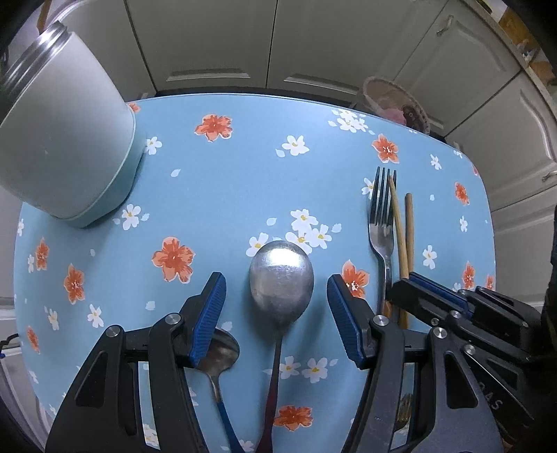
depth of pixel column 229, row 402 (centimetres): 10.9
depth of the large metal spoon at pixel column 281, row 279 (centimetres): 11.0
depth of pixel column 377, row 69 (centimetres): 54.0
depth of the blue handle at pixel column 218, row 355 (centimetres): 11.2
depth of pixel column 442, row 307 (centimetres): 9.2
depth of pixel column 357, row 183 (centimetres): 15.4
